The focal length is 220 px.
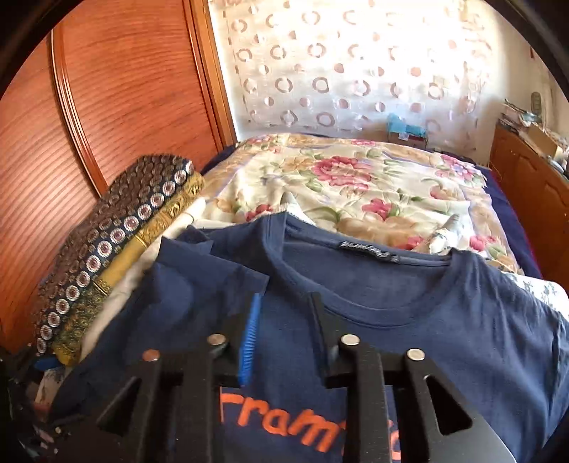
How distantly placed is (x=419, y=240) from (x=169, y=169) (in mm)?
588

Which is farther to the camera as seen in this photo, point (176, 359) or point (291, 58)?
point (291, 58)

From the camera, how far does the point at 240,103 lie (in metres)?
1.73

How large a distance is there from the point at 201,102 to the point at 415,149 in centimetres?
110.5

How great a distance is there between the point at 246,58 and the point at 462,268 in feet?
6.73

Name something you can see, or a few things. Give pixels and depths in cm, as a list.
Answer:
- bed (356, 178): 79.9 cm

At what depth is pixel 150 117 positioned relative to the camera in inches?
26.05

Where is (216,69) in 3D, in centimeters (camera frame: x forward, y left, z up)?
(143.3, 59.4, 152.6)

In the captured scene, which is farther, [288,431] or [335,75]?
[335,75]

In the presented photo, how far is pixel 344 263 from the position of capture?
233mm

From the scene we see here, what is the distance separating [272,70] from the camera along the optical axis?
4.631 feet

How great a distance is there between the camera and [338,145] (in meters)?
1.02

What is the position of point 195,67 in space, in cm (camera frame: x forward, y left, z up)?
(76.2, 43.4, 86.2)

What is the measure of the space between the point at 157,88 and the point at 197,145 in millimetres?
376

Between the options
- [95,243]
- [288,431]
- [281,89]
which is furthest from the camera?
[281,89]

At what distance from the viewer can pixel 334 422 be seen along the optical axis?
111 millimetres

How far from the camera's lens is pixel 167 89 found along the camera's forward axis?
0.68 m

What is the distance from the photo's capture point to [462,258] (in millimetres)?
191
